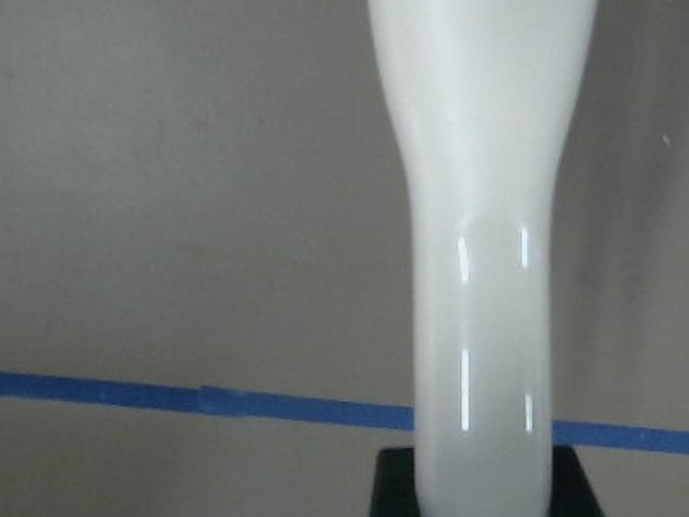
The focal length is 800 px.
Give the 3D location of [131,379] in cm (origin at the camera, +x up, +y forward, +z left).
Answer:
(-4.4, 30.3, 7.7)

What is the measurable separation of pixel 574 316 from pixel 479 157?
174 millimetres

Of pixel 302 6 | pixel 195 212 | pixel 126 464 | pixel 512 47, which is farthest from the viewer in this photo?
pixel 126 464

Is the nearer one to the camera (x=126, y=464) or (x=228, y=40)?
(x=228, y=40)

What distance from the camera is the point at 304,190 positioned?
11.07 inches

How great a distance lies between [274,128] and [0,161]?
0.092m

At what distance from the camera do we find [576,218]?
28.3 cm

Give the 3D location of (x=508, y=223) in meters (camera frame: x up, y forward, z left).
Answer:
(0.006, 0.138, -0.029)

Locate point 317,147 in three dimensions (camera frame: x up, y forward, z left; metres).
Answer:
(0.039, 0.277, 0.009)

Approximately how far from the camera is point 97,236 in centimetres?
28.7

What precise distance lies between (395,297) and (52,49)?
0.471ft

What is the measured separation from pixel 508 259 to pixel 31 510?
0.824 ft

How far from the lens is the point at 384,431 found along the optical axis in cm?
30.9

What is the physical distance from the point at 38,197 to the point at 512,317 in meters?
0.199

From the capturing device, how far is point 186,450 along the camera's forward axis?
12.28 inches

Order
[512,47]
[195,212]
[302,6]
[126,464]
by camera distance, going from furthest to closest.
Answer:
[126,464], [195,212], [302,6], [512,47]

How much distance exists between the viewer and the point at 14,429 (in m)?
0.310

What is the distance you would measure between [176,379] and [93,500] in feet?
0.194

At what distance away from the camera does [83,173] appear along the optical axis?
0.281 meters

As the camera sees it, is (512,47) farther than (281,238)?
No

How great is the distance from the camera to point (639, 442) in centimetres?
31.0

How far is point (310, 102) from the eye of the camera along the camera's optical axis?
0.892 feet

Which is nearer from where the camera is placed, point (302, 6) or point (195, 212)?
point (302, 6)
